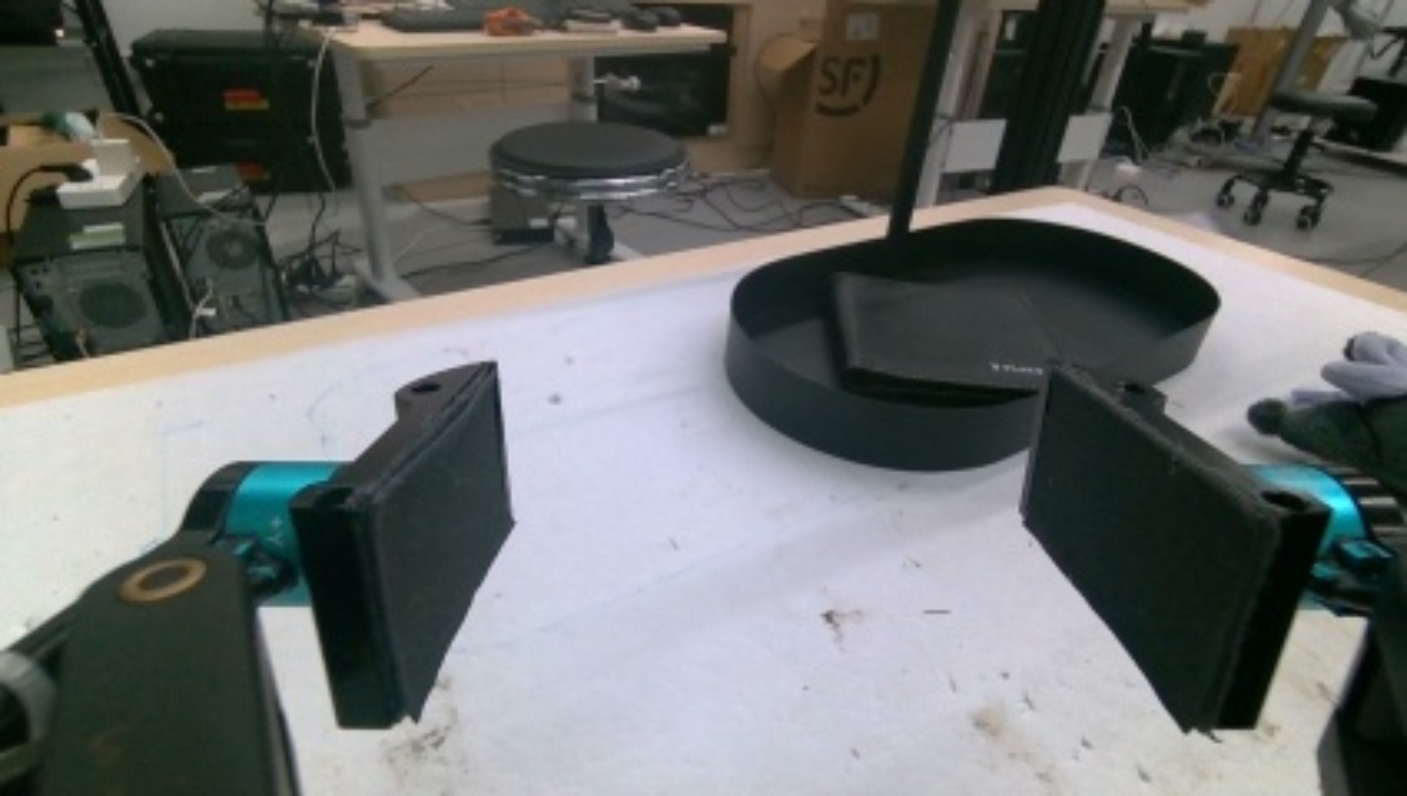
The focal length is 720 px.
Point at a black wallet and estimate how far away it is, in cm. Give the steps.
Pixel: (940, 339)
Endpoints: (834, 331), (1056, 350)
Apparent size = √((1056 - 834)² + (350 - 331)²) = 223 px
Real size ≈ 10.9 cm
Distance = focal length × real size / apparent size = 720 × 10.9 / 223 = 35.2 cm
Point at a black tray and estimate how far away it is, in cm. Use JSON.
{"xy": [1126, 306], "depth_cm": 42.8}
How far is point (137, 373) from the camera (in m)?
0.32
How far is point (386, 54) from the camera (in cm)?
122.2
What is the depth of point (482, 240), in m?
2.05
